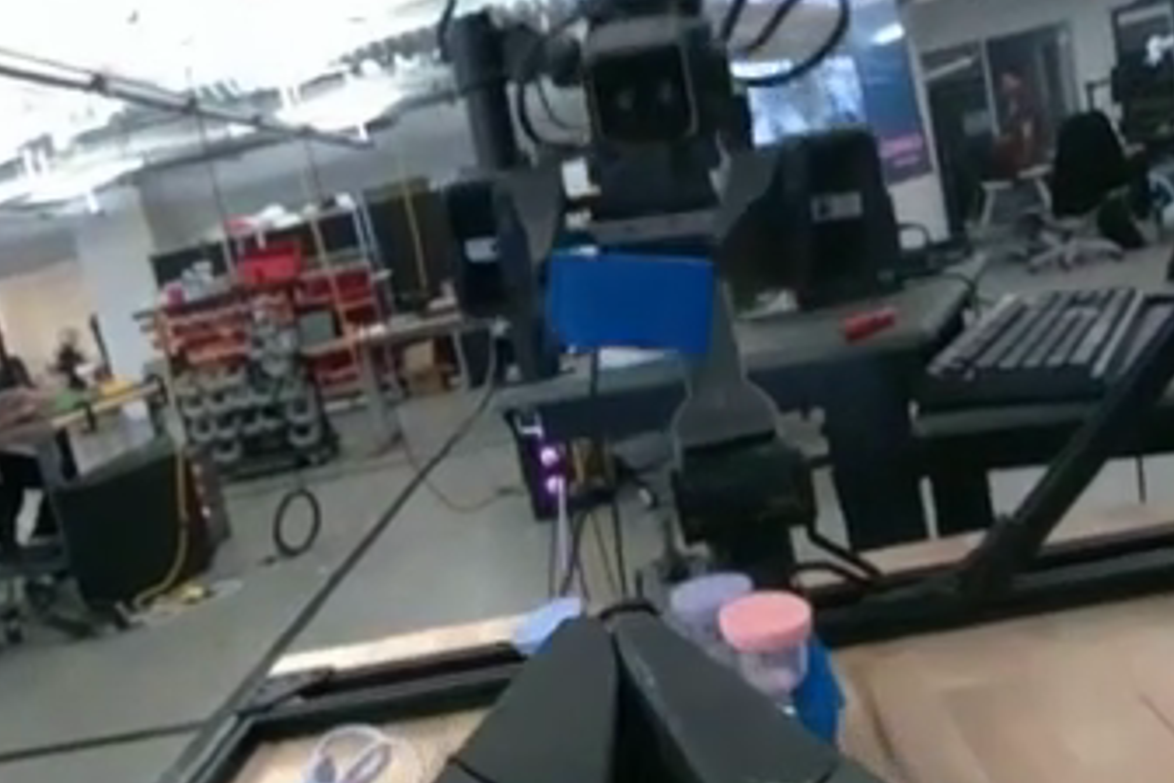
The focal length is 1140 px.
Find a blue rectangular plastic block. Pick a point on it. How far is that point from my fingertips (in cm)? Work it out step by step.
Where the fingertips would meet: at (611, 659), depth ≈ 11.0 cm
Blue rectangular plastic block: at (630, 298), depth ≈ 41.8 cm
Ahead = object depth − fingertip depth = 41.8 − 11.0 = 30.8 cm
Right of the fingertips ≈ 3.6 cm
Down from the fingertips ≈ -7.9 cm
Total distance = √(ahead² + right² + down²) = √(30.8² + 3.6² + (-7.9)²) = 32.0 cm
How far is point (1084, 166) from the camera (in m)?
4.514
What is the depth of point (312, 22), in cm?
492.8
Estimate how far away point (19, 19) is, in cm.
474.7
